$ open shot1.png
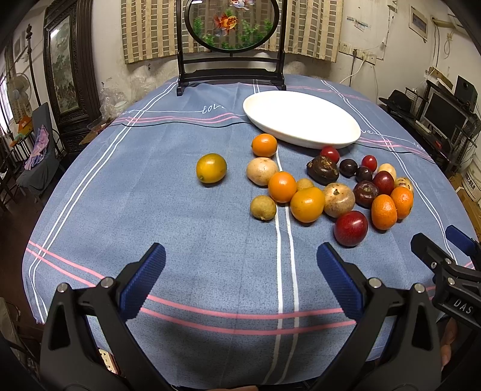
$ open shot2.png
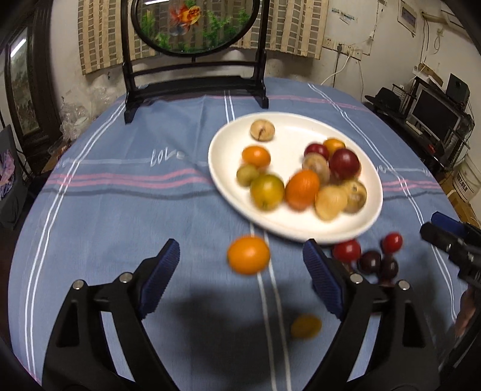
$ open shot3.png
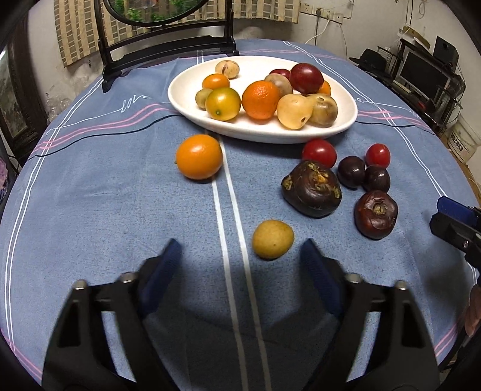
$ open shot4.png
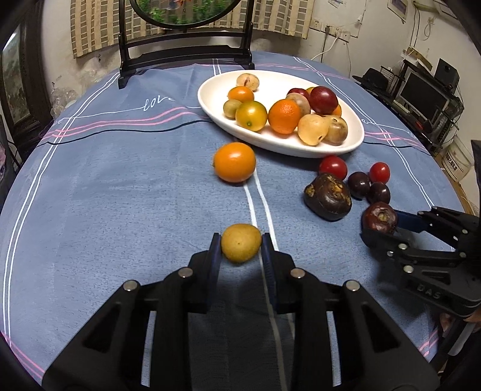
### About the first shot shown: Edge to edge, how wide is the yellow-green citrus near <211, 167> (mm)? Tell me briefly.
The yellow-green citrus near <211, 167>: about 39 millimetres.

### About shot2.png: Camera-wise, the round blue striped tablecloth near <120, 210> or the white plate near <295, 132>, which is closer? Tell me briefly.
That's the round blue striped tablecloth.

